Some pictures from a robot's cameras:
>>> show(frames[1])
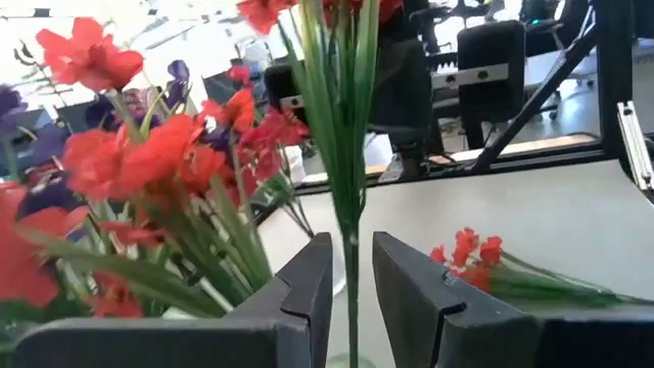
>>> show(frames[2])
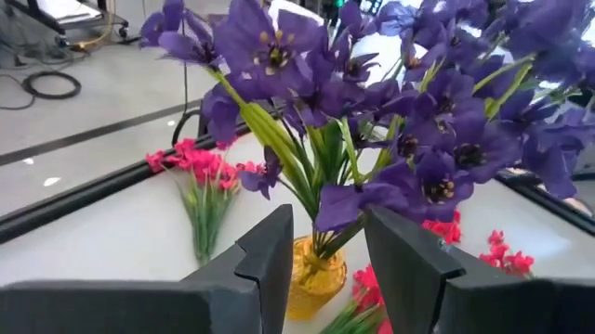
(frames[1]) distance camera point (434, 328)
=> 0.066 m
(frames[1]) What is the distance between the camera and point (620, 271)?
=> 0.368 m
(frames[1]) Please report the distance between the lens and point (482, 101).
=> 0.227 m
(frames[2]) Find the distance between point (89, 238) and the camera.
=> 0.343 m
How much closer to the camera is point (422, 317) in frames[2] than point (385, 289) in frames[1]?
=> 0.028 m
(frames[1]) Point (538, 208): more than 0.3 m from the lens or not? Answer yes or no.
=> yes
